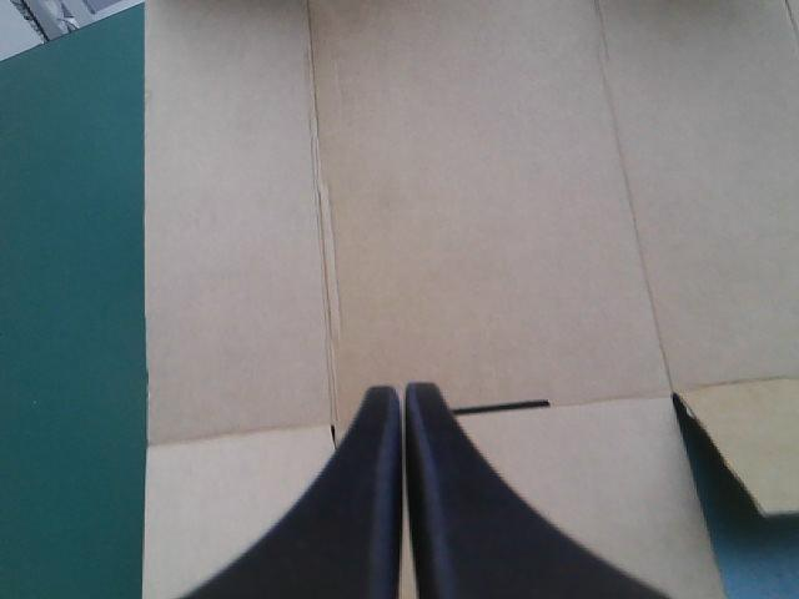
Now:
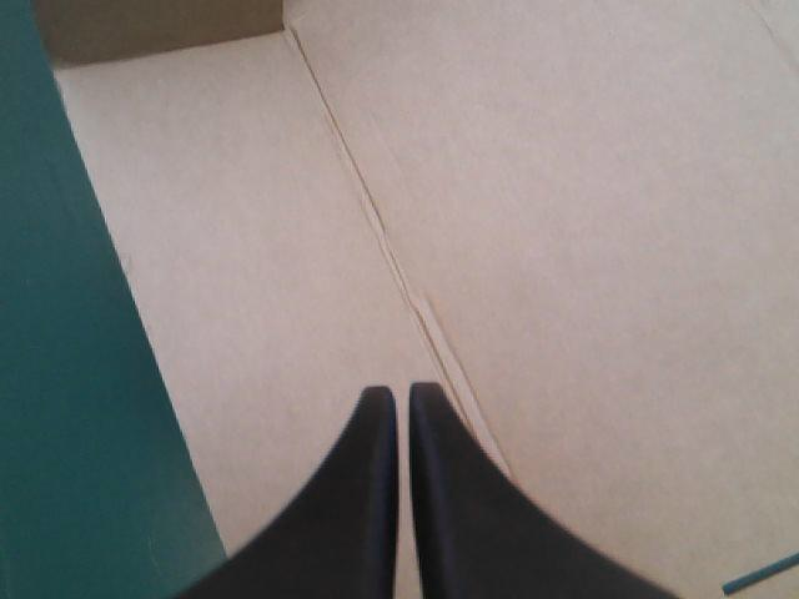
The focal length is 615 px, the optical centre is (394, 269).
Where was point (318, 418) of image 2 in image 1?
hidden
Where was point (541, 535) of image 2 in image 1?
on the gripper
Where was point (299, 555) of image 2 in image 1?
on the gripper
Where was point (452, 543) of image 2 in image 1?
on the gripper
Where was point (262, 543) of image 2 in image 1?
on the gripper
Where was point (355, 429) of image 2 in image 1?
on the gripper
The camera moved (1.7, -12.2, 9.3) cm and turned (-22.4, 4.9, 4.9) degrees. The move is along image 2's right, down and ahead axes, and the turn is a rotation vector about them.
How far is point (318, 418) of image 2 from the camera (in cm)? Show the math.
Match in image 1: hidden, so can't triangulate
Depth ~ 26.3 cm
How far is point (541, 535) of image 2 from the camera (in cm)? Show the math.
Match in image 1: it moves with the camera, so can't triangulate
Depth ~ 6.9 cm
